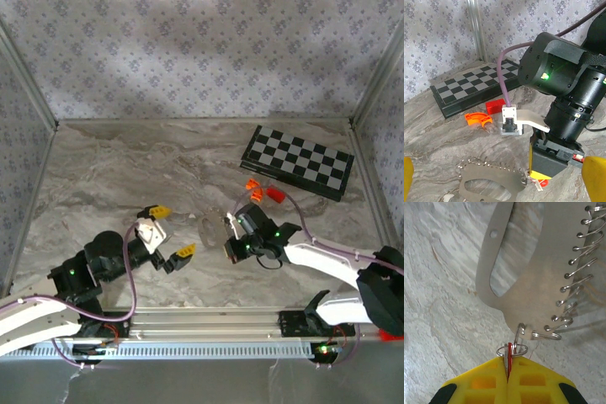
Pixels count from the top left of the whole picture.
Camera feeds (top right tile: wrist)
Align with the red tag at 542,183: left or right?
right
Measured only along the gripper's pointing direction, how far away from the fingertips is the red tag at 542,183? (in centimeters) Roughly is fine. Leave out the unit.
15
